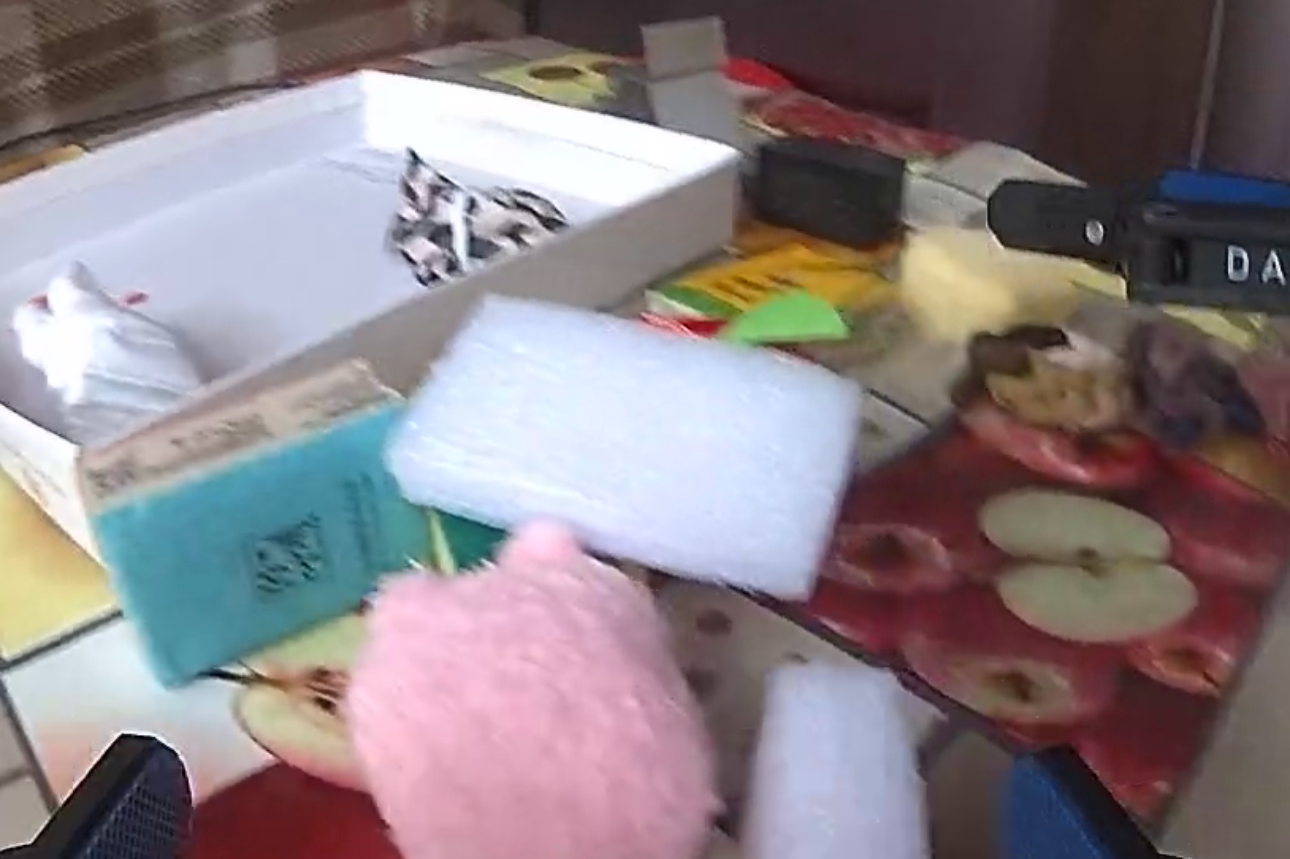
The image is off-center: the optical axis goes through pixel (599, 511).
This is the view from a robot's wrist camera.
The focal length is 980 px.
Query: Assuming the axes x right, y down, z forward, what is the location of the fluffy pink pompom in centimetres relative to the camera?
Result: (-1.0, 4.1, 15.6)
